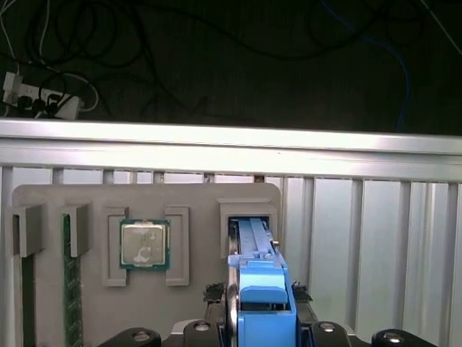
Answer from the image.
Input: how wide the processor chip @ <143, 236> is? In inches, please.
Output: about 1.4 in
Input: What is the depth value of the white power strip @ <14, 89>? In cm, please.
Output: about 104.7 cm
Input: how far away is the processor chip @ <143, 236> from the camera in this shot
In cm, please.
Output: about 26.1 cm
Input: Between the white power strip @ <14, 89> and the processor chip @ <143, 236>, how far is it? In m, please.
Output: about 1.011 m
